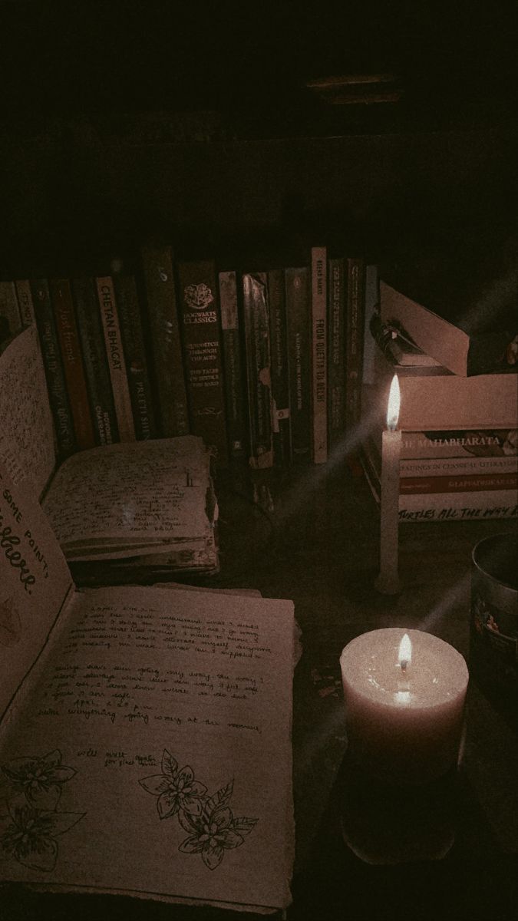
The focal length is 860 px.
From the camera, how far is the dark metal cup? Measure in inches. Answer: 18.4
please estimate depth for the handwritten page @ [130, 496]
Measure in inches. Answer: 24.9
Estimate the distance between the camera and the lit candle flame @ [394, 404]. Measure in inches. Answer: 21.3
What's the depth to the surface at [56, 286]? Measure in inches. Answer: 27.2
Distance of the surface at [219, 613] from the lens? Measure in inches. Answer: 20.5
